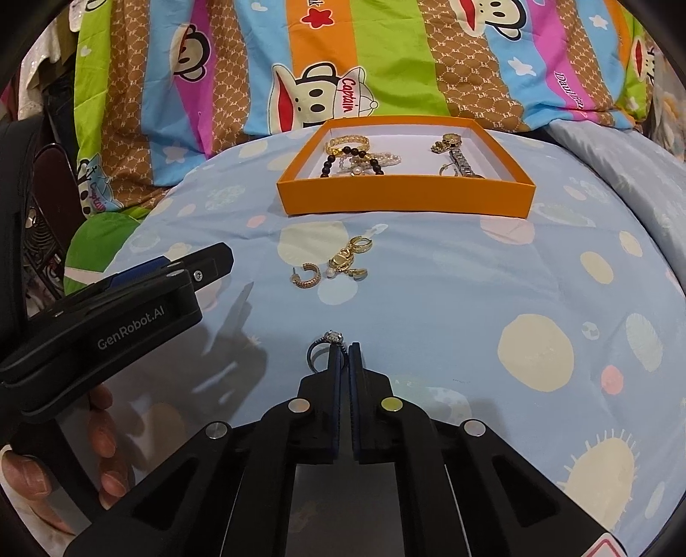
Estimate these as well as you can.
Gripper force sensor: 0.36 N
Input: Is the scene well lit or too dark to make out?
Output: Well lit
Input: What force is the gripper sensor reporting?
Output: The gripper force sensor is reporting 0.36 N.
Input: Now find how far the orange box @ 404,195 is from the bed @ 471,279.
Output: 3.2 inches.
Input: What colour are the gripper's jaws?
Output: Black
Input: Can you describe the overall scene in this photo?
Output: A black hand-held gripper holds a ring above a light blue, spotted fabric surface. A few gold-coloured pieces of jewellery lie just beyond it, and an orange-sided open box with bracelets and other jewellery sits further back. Behind the box is a colourful striped fabric with cartoon monkey faces.
